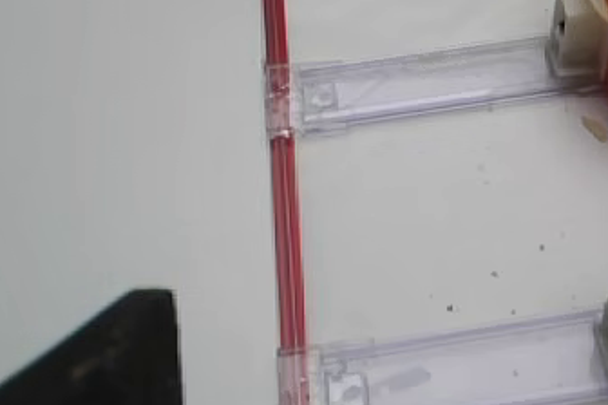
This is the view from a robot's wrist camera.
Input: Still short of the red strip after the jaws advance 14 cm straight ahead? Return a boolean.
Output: true
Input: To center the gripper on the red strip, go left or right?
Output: left
